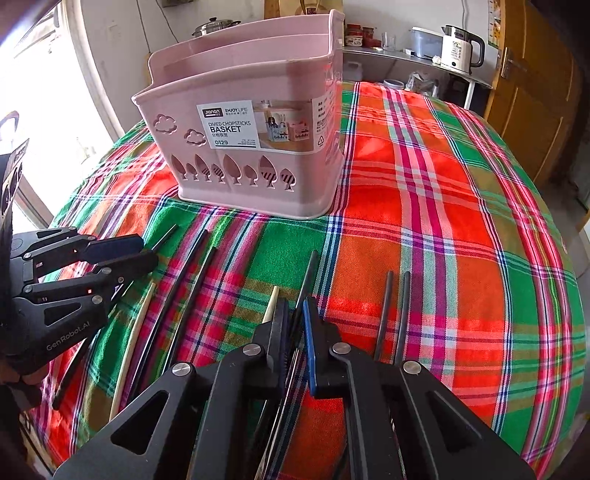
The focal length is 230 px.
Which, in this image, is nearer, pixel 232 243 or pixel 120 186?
pixel 232 243

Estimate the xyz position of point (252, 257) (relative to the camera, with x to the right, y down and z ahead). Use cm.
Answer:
(-2.7, 0.7, 14.8)

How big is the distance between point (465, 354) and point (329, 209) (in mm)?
138

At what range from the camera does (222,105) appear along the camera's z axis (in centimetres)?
10.6

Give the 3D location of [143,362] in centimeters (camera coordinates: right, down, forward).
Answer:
(-9.8, 7.5, 11.1)

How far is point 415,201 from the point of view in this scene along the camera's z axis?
0.161 metres

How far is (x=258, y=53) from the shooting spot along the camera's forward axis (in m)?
0.107

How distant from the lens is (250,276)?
0.141 meters

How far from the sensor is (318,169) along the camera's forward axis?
0.454 ft

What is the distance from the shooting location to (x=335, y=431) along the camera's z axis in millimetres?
86

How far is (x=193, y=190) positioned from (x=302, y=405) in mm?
182

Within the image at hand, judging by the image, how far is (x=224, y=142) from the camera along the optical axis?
0.428 ft

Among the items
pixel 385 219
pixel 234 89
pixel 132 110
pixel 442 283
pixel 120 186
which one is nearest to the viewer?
pixel 234 89

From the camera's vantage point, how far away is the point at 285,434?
8.8cm

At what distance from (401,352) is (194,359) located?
11.8 cm

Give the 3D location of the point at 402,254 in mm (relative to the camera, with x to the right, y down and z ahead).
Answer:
(71, 4, 137)

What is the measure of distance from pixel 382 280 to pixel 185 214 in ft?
0.532

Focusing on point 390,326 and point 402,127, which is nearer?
point 390,326

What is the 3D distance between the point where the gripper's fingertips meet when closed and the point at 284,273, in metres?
0.024

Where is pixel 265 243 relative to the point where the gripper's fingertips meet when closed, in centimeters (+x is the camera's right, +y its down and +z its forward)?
(-2.0, -3.9, 2.4)

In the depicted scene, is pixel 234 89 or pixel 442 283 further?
pixel 442 283

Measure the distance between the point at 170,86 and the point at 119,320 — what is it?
0.166 meters

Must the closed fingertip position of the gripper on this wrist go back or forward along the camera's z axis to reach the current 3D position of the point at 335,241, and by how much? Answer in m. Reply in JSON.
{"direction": "forward", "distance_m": 0.020}

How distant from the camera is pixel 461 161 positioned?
193 millimetres

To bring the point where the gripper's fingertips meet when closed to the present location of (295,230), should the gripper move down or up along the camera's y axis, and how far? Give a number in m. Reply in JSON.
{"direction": "up", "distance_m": 0.048}

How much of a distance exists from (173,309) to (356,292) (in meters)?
0.117

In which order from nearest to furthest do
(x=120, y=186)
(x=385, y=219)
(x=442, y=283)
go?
1. (x=442, y=283)
2. (x=385, y=219)
3. (x=120, y=186)
